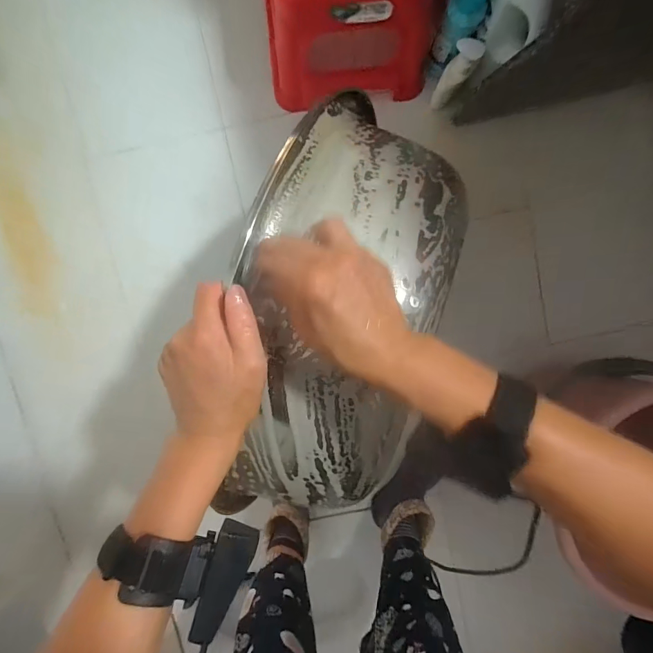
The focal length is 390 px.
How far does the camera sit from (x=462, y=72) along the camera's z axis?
689mm

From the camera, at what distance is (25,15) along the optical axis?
2.518 ft

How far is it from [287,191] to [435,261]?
0.143m

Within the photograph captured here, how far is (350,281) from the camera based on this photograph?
0.253m

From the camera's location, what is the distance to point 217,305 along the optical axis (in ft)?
0.925

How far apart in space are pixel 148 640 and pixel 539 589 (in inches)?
41.83

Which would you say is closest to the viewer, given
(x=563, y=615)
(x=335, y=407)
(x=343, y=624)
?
(x=335, y=407)

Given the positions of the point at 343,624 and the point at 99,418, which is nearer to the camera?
the point at 99,418

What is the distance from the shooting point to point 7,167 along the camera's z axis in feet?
2.577

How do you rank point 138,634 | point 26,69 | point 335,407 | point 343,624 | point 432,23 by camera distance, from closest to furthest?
point 138,634, point 335,407, point 432,23, point 26,69, point 343,624

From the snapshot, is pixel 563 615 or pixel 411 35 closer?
pixel 411 35

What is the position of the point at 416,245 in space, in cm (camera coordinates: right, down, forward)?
(7.8, -7.0, 33.6)

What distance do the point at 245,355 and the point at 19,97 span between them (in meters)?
0.920

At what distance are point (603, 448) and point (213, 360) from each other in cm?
24.0

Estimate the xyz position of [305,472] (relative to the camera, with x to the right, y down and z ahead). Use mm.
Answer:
(-20, 140, 371)

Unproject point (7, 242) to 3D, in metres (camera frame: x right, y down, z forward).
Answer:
(-0.658, -0.174, 0.799)

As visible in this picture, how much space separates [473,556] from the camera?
913 millimetres

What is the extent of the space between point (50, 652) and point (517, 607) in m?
1.109

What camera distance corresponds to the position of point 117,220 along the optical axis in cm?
86.7

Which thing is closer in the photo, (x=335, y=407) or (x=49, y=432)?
(x=335, y=407)

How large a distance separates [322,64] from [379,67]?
10.9 centimetres

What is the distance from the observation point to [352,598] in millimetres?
1028

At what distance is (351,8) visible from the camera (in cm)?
56.8
